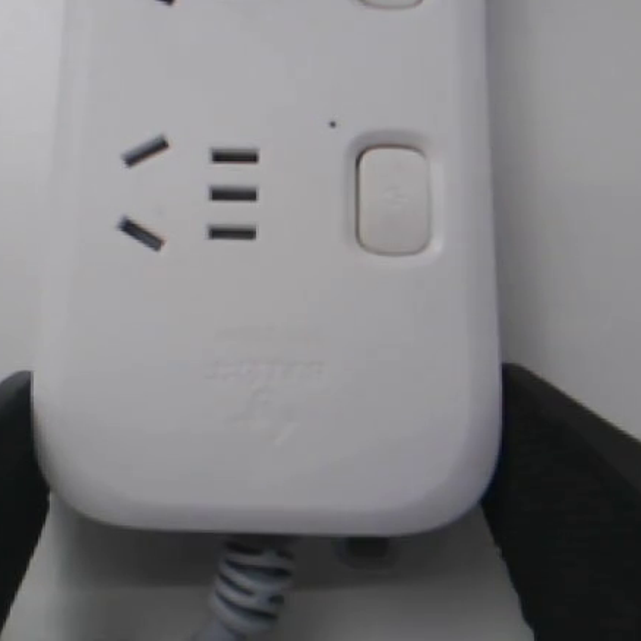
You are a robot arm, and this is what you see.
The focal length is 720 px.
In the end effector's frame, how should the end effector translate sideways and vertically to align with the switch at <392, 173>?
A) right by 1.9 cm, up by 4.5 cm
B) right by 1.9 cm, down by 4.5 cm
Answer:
A) right by 1.9 cm, up by 4.5 cm
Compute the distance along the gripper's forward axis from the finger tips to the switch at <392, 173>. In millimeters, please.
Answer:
8 mm
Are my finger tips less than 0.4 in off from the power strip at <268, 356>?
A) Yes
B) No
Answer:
B) No
